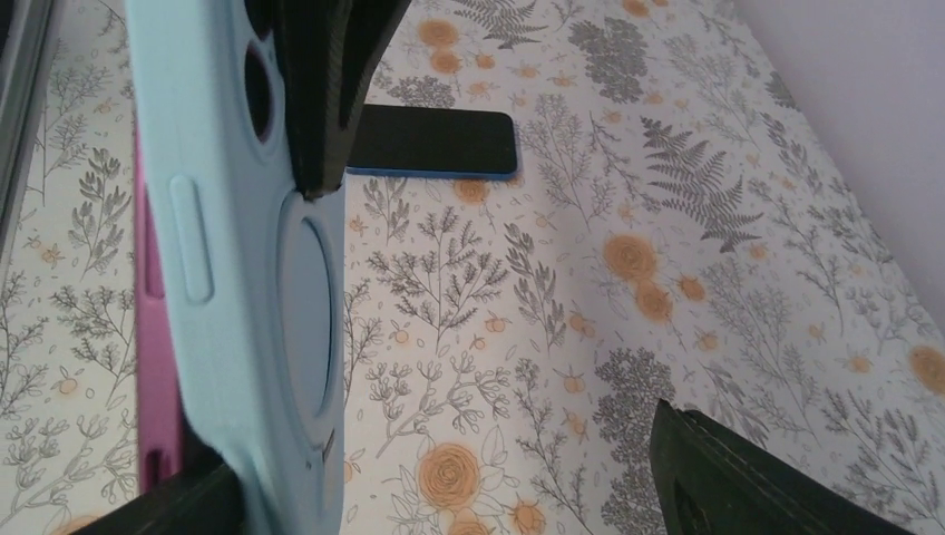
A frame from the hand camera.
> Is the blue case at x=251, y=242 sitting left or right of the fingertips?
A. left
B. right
A
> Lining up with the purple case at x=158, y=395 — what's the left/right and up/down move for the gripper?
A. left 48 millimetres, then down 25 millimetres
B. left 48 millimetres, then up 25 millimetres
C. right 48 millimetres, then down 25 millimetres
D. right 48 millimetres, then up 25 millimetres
B
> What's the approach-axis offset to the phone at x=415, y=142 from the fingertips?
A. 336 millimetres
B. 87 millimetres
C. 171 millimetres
A
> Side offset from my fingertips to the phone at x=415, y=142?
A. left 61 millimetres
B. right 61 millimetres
A
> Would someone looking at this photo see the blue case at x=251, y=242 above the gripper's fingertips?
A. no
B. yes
B
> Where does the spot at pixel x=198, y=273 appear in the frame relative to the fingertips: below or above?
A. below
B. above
B
